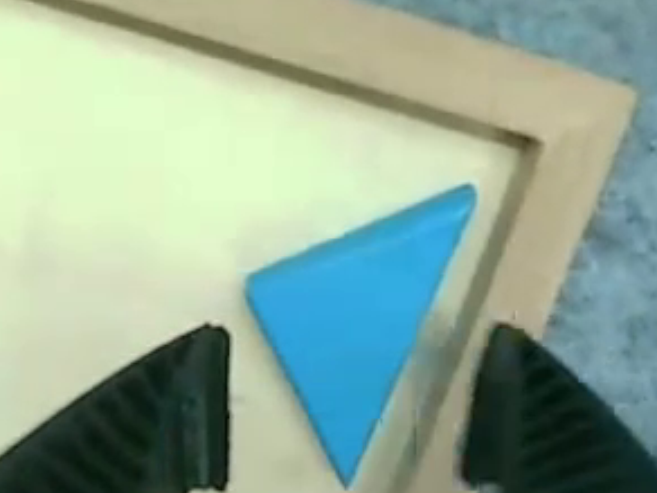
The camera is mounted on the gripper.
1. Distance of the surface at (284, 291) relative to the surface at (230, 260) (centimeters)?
1.2
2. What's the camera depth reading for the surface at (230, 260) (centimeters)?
15.7
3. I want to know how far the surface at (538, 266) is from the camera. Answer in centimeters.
15.1
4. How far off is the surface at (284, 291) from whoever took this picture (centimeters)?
15.0
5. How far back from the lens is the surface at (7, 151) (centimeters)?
15.2
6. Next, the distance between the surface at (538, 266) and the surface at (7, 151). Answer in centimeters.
8.1
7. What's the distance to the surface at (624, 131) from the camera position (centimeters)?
14.6
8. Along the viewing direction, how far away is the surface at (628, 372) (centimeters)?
15.9
